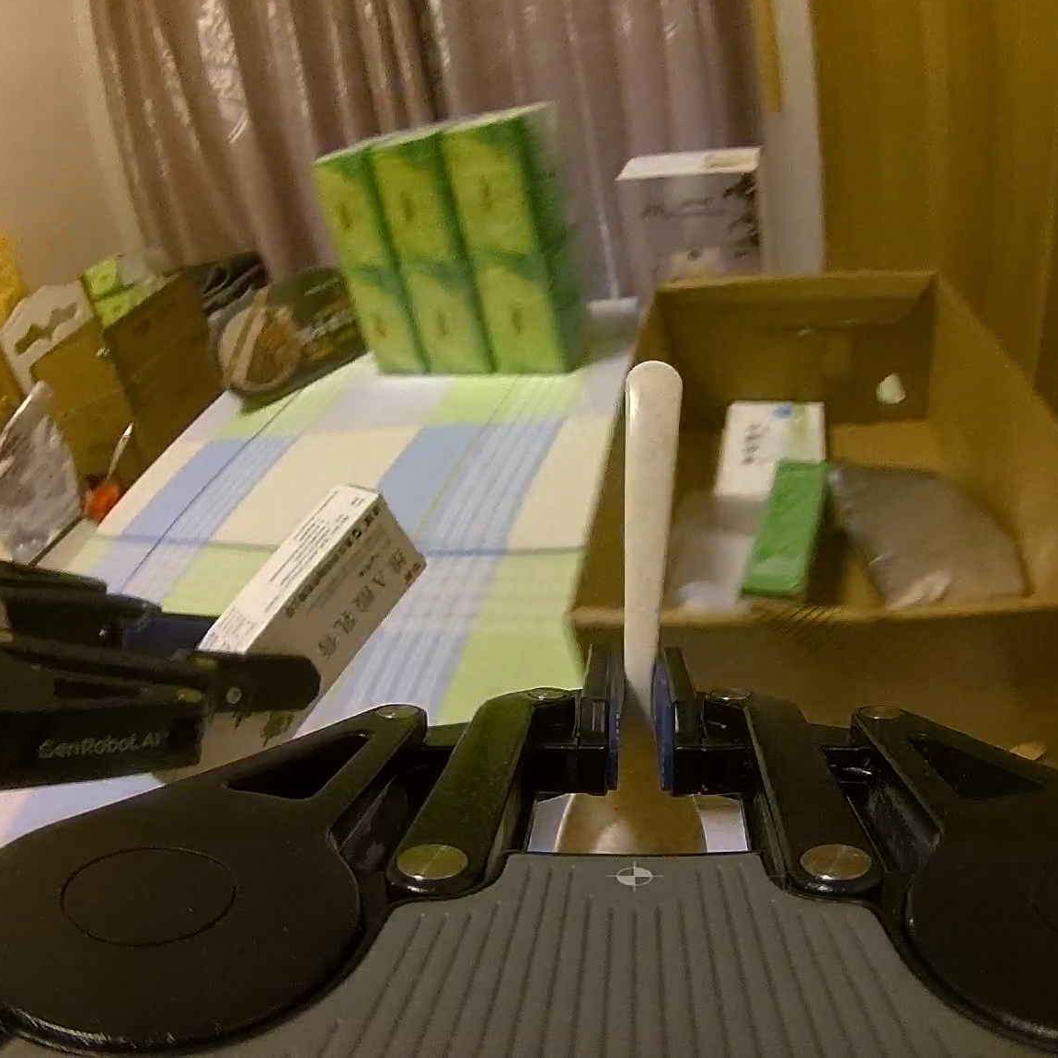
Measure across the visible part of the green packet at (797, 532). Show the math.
Actual span: about 3.3 cm
Opposite edges: (760, 524), (820, 538)
Apparent span = sqrt((820 - 760)^2 + (538 - 524)^2) = 62 px
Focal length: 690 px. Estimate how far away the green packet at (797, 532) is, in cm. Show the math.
Depth = focal length * actual span / apparent span = 690 * 3.3 / 62 = 36.7 cm
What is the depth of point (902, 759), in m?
0.073
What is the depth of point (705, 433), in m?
0.539
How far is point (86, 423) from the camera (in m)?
1.091
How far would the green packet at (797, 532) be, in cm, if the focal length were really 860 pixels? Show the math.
Depth = focal length * actual span / apparent span = 860 * 3.3 / 62 = 45.8 cm
